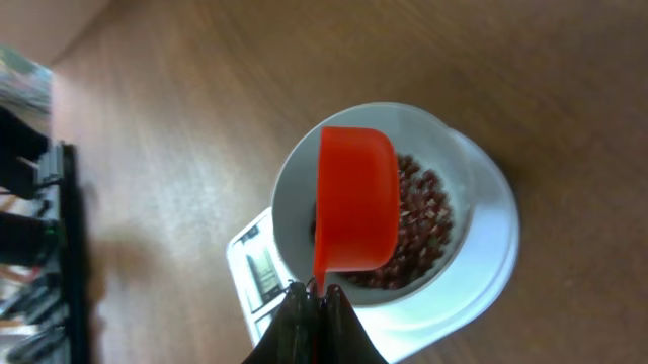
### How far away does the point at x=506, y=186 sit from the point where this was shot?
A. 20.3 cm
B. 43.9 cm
A

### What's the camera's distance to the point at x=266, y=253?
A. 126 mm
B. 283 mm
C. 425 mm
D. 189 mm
B

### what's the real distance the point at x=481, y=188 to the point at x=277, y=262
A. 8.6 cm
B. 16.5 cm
B

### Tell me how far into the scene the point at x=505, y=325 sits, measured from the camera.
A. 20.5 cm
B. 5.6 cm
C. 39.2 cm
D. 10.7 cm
A

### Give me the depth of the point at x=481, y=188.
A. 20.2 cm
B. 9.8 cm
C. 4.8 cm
A

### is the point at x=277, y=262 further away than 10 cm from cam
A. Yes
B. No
A

